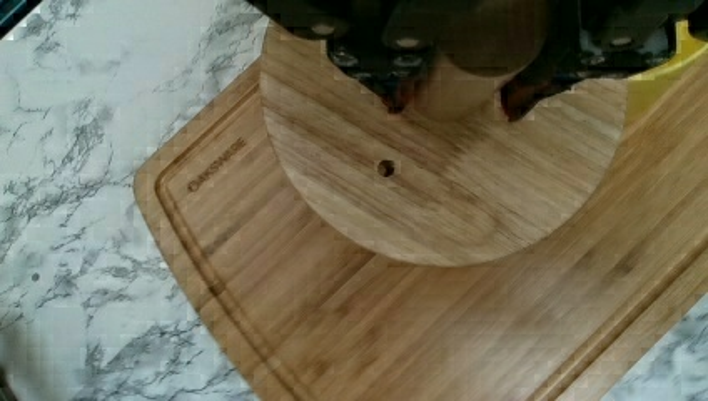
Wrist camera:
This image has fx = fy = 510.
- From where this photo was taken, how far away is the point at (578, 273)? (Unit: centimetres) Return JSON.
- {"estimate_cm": 28.5}
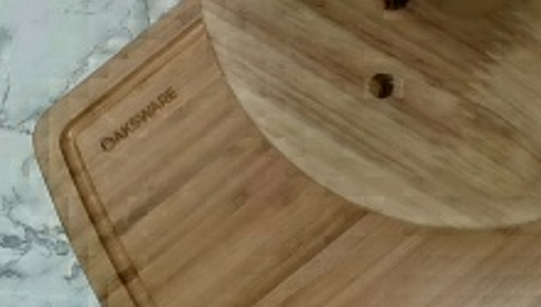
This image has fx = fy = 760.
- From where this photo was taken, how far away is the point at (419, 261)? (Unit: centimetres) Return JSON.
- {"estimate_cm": 35.9}
